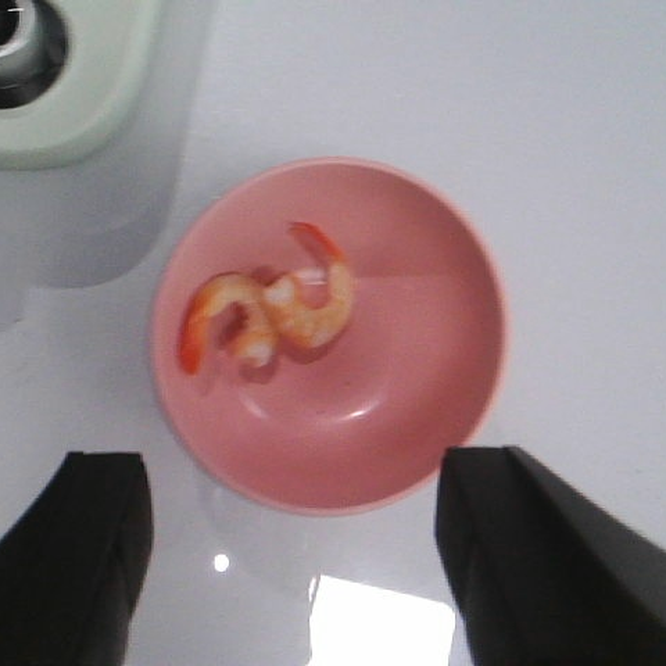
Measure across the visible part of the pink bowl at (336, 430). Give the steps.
Actual span ≈ 13.6 cm
Opposite edges: (203, 464), (450, 207)
Span in pixels = √((450 - 203)² + (464 - 207)²) = 356 px
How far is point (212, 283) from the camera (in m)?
0.29
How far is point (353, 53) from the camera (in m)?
0.35
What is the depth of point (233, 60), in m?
0.34
